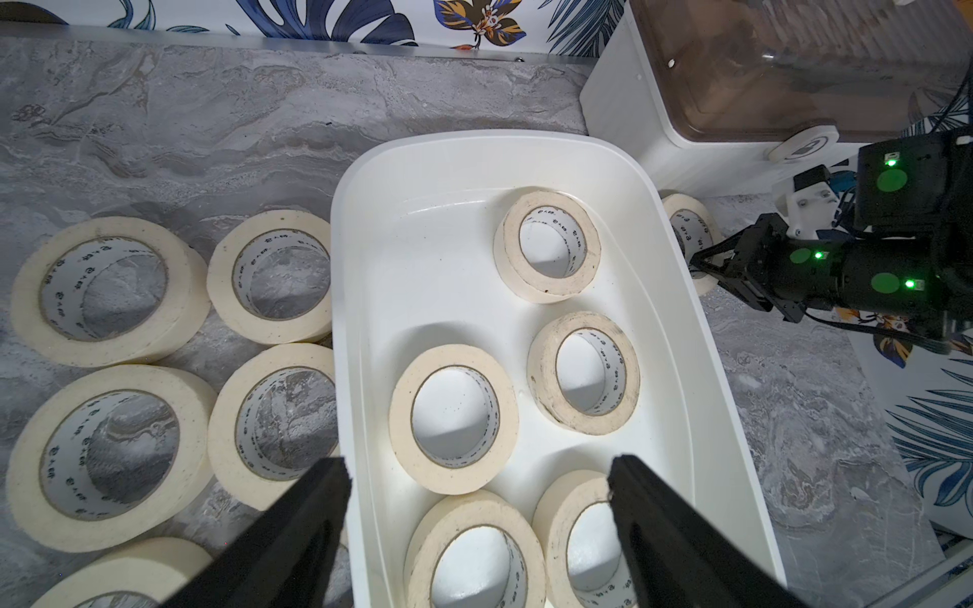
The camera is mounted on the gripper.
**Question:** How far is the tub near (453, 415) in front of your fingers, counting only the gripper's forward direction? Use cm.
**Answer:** 18.1

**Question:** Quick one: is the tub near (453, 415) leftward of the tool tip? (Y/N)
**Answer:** Y

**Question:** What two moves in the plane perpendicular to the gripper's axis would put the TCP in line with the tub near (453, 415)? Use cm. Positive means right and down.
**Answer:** -2.5, 16.9

